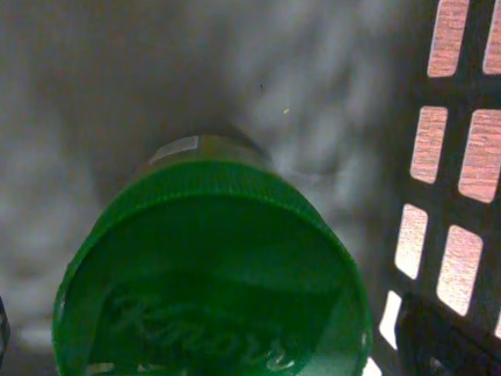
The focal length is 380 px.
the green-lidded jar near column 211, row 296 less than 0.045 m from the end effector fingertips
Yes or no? yes
